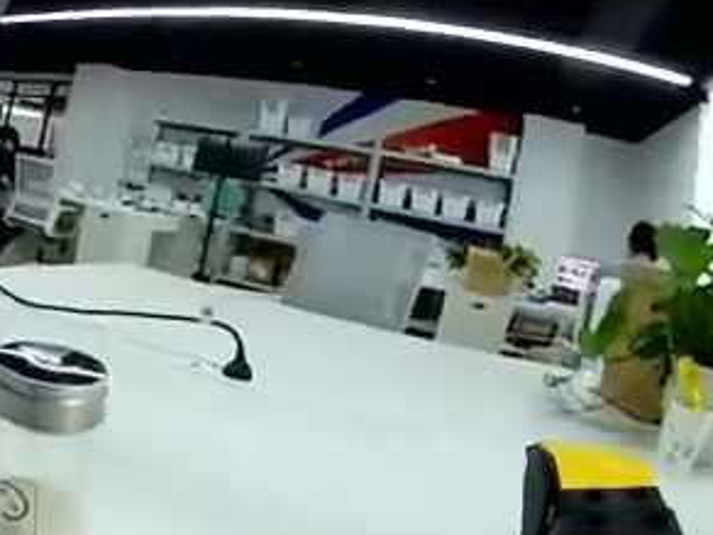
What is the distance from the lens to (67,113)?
4662 millimetres

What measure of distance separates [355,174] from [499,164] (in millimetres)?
1491

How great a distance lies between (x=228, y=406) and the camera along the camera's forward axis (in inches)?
20.01

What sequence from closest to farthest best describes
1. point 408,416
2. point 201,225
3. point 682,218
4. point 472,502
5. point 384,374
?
point 472,502, point 408,416, point 384,374, point 682,218, point 201,225

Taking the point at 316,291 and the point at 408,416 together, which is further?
the point at 316,291

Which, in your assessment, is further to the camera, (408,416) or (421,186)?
(421,186)

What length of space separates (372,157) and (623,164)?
2750 mm

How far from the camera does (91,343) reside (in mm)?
568

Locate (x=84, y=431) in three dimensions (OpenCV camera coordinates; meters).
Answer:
(-0.109, 0.071, 0.185)

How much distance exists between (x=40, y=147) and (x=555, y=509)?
18.801 ft

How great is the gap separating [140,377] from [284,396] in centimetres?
16.7

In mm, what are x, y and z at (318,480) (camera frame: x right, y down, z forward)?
(-25, 177, 403)

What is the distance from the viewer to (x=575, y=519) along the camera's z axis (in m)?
0.08

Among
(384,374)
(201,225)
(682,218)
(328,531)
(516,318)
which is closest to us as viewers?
(328,531)

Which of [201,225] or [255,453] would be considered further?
[201,225]

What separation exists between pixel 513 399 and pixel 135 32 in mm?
5188

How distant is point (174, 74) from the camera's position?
506.3 cm

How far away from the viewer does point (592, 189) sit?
4.95 metres

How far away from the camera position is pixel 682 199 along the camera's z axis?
3.78 metres

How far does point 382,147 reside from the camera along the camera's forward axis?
515.2 centimetres

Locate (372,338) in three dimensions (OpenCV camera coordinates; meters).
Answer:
(0.035, 0.147, 1.067)

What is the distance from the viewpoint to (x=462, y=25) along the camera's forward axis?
3377mm

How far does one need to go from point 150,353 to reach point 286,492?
0.32 m
